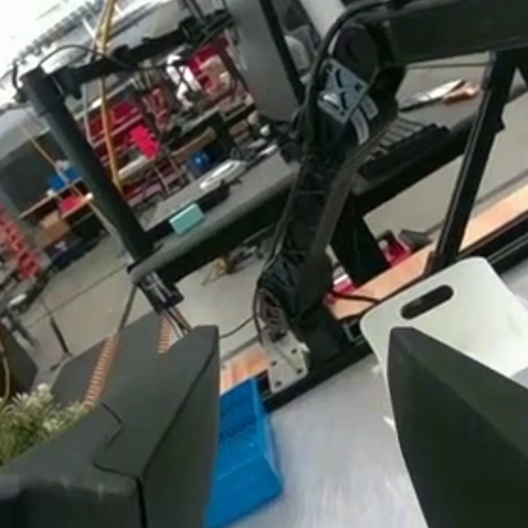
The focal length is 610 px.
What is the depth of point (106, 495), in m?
0.05
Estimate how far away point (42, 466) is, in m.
0.06
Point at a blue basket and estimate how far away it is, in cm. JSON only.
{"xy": [247, 483], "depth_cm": 60.6}
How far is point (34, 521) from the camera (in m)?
0.04
